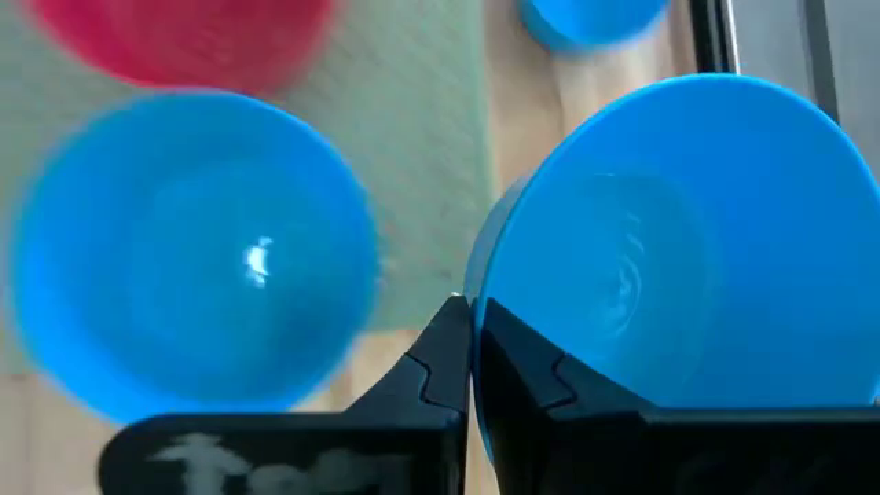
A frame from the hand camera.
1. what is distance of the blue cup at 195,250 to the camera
7.4 inches
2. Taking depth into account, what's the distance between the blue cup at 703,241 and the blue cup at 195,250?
7.8 inches
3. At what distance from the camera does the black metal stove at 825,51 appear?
56.1 inches
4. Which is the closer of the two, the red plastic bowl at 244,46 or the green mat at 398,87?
the red plastic bowl
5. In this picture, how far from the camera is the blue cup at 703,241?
6.1 inches
